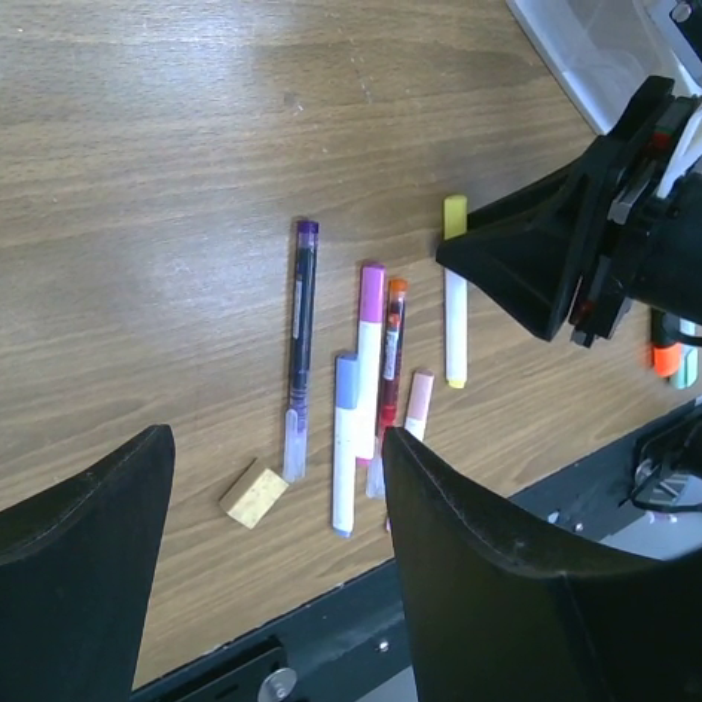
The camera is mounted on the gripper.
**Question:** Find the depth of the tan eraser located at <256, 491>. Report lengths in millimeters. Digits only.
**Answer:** 312

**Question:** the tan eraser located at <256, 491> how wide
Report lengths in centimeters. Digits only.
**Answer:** 2.3

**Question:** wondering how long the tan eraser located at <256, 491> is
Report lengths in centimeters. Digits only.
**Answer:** 3.3

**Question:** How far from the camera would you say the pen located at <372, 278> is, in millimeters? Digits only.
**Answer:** 309

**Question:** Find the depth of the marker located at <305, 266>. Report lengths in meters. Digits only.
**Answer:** 0.284

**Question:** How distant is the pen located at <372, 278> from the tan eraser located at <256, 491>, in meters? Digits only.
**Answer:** 0.129

